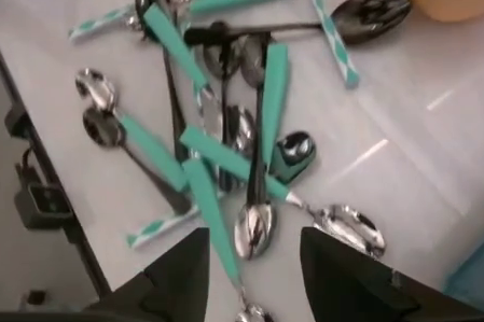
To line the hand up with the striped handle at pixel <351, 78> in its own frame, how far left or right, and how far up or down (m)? Right: 0.101 m and up: 0.034 m.
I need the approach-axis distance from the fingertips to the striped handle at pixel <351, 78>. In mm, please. Approximately 209 mm.
